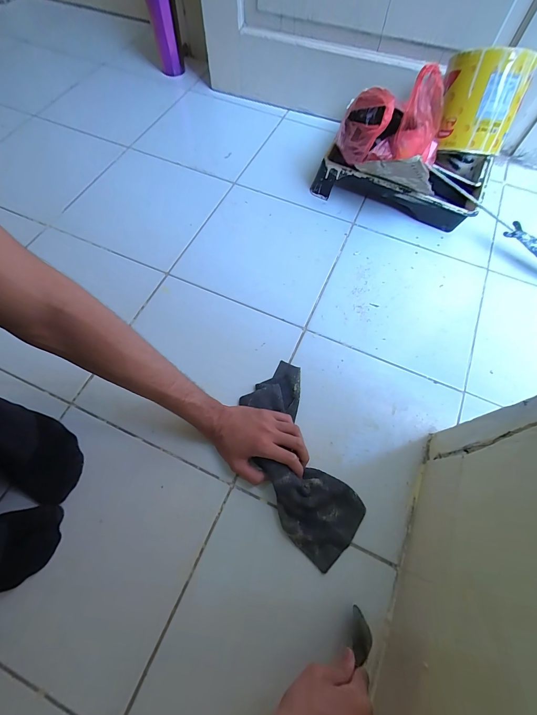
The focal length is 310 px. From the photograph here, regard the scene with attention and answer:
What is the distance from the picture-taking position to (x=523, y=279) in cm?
65.3

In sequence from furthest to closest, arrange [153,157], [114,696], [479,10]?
[153,157]
[479,10]
[114,696]

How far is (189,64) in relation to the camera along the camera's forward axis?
98.8 centimetres

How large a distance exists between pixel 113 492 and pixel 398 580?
0.42m

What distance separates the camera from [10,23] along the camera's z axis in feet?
3.71

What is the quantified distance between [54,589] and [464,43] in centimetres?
117.9

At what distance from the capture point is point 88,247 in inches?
26.28

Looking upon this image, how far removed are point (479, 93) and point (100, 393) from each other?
86.4 centimetres

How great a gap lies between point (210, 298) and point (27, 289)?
369mm

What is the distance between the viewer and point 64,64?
3.526 ft

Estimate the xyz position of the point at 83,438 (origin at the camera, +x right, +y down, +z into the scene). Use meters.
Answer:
(-0.290, 0.128, 0.493)

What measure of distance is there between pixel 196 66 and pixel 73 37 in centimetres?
49.5

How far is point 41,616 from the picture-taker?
15.68 inches

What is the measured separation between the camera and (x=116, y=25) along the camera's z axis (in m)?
1.01

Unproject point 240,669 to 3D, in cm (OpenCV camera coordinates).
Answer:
(-3.4, 38.8, 39.0)

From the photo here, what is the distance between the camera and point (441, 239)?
68.4 centimetres

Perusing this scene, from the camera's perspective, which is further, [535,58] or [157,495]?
[535,58]

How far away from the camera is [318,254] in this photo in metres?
0.66

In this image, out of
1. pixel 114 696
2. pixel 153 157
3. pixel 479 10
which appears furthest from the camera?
pixel 153 157

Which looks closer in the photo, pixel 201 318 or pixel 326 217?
pixel 201 318

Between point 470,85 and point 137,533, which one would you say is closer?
point 137,533

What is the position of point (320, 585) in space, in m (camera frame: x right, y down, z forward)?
(0.069, 0.305, 0.420)

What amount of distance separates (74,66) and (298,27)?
0.79 m
